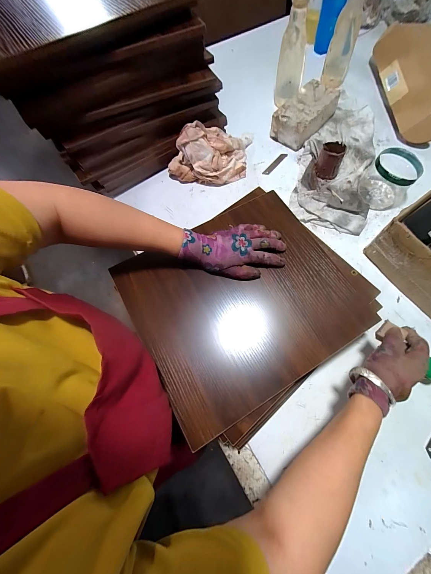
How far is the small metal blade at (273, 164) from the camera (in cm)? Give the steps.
Edge pixels: (263, 175), (285, 153)
True span: about 8.8 cm
Span in pixels = sqrt((285 - 263)^2 + (175 - 153)^2) = 31 px
Focal length: about 220 px
Distance from the camera = focal length * true span / span in pixels = 220 * 8.8 / 31 = 62.5 cm
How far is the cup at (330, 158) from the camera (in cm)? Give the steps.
Edge pixels: (336, 141), (322, 179)
True span: about 10.8 cm
Span in pixels = sqrt((336 - 322)^2 + (179 - 141)^2) = 40 px
Distance from the camera = focal length * true span / span in pixels = 220 * 10.8 / 40 = 59.4 cm
